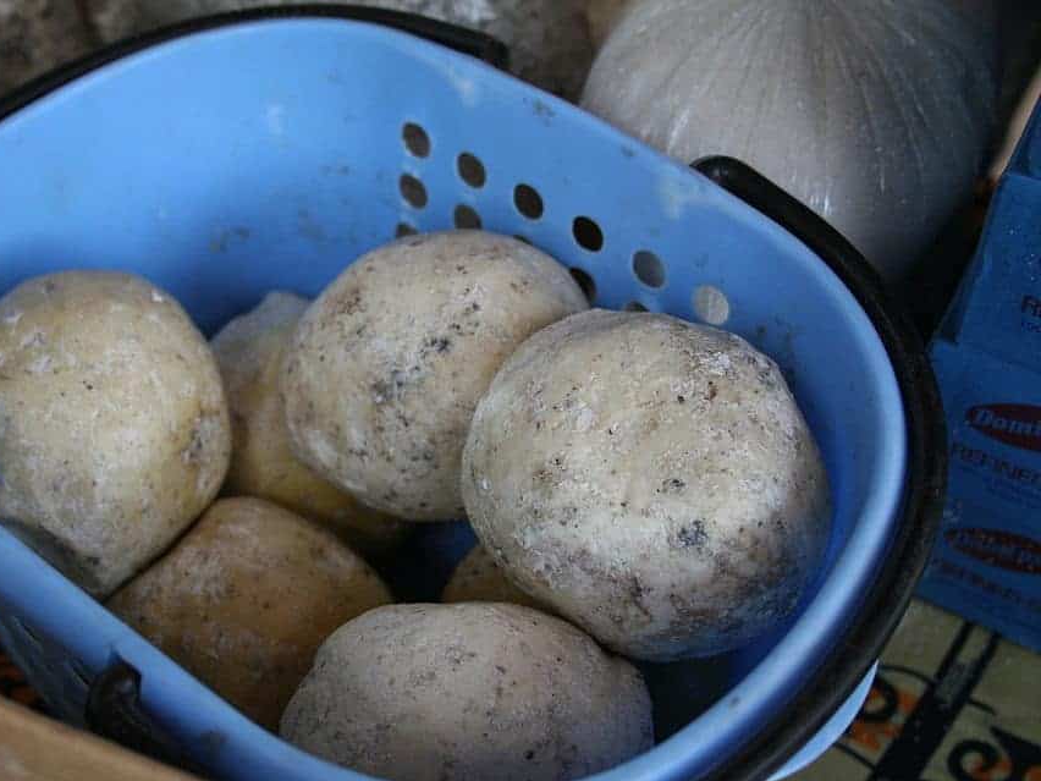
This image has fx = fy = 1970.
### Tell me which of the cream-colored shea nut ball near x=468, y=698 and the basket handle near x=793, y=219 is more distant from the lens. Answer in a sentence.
Comparing how far the cream-colored shea nut ball near x=468, y=698 and the basket handle near x=793, y=219 are from the camera, the farther is the basket handle.

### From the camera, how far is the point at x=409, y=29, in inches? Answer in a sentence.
Along the camera's viewing axis, the point at x=409, y=29 is 42.6 in out.

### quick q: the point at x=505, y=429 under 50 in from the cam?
Yes

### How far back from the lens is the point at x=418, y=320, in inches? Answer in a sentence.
From the lens, the point at x=418, y=320 is about 37.2 in away.

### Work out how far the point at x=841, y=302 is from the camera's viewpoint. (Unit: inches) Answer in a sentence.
The distance from the camera to the point at x=841, y=302 is 35.2 in.

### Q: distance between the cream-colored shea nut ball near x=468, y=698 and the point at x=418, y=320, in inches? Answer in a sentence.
From the cream-colored shea nut ball near x=468, y=698 to the point at x=418, y=320 it is 8.4 in.

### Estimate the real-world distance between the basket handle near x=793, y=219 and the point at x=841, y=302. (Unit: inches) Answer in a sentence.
From the basket handle near x=793, y=219 to the point at x=841, y=302 it is 2.4 in.

